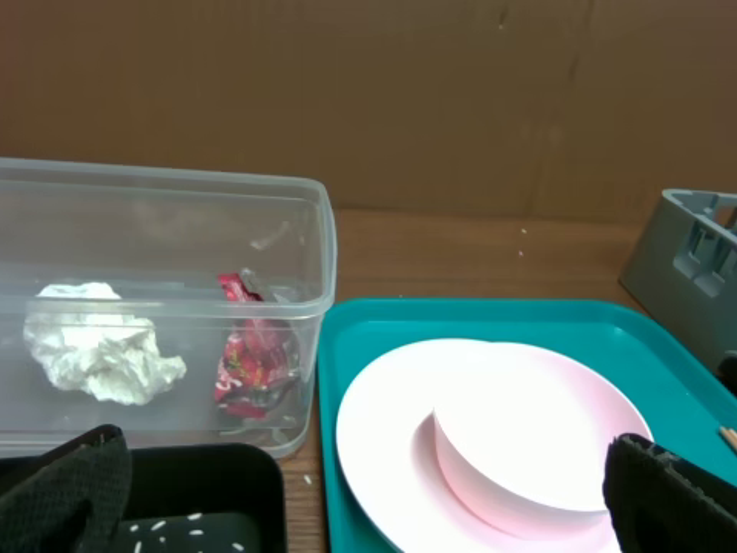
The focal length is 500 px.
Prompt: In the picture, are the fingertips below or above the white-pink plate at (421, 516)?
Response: Above

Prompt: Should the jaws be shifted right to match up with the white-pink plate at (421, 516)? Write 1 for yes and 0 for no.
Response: 1

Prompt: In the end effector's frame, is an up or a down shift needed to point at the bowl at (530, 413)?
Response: Down

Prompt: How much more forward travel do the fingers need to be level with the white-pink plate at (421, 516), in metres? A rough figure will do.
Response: ~0.11 m

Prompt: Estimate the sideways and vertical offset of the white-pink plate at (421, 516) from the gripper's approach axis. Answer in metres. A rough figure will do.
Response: Right 0.03 m and down 0.15 m

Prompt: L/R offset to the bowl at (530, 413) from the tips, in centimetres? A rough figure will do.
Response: Right 10 cm

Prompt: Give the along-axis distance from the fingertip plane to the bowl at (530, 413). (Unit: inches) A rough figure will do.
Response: ~7 in

